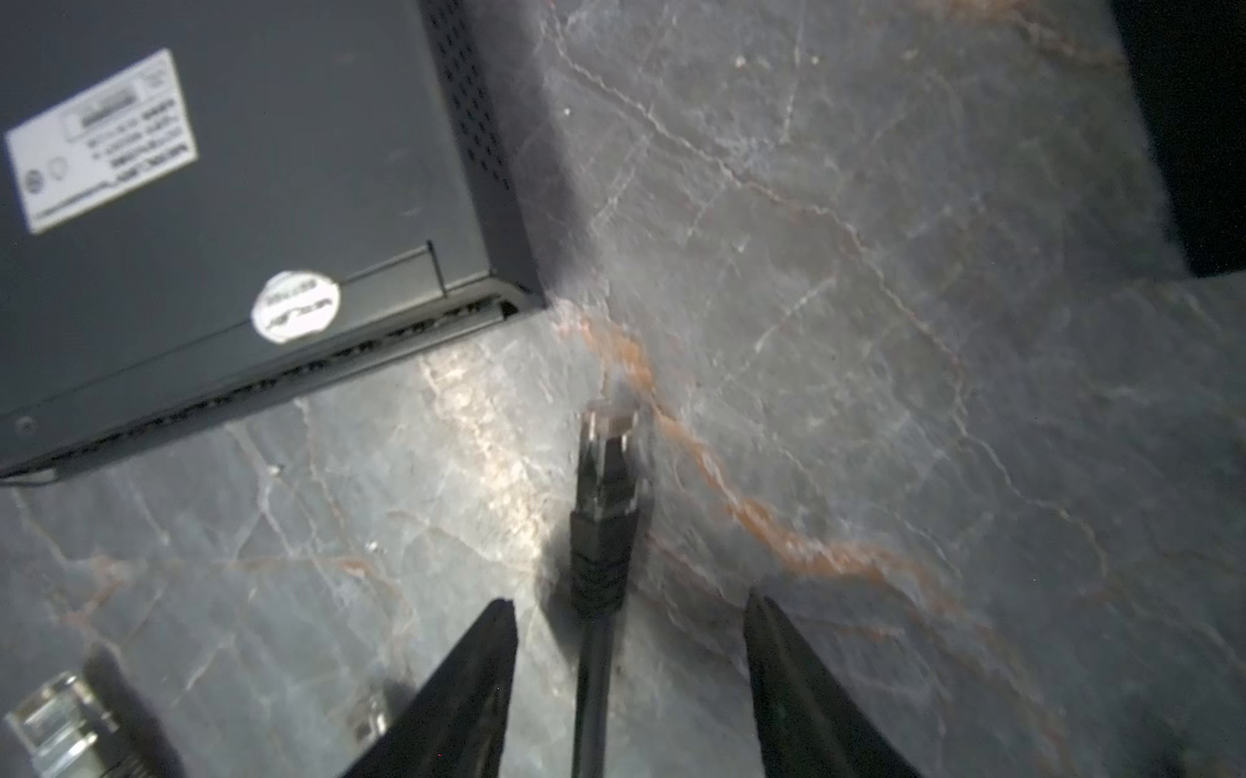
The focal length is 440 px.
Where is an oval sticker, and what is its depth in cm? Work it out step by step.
Position in the image: (300, 298)
Opposite edges: (285, 272), (305, 335)
Apparent size = √((305 − 285)² + (335 − 272)²) = 66 px
Physical size ≈ 1.2 cm
Depth = focal length × physical size / apparent size = 440 × 1.2 / 66 = 8.0 cm
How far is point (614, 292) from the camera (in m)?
0.101
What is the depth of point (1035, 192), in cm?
8.8
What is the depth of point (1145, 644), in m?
0.088
